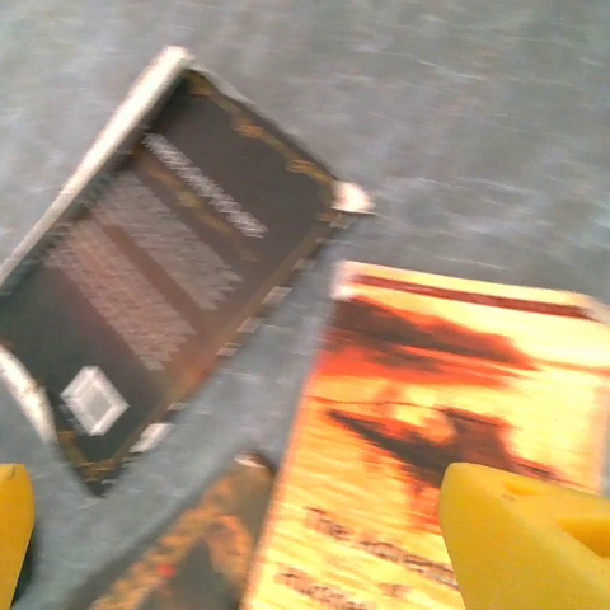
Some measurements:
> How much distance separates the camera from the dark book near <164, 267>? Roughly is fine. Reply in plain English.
26 centimeters.
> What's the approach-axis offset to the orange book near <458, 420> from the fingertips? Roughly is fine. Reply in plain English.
8 centimeters in the pointing direction.
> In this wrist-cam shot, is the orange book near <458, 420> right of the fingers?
Yes.
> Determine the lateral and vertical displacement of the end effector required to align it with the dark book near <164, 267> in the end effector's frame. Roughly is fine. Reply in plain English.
Go 4 centimeters left and 3 centimeters down.
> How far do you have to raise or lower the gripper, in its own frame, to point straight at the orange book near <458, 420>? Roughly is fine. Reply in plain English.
The gripper should go 5 centimeters down.
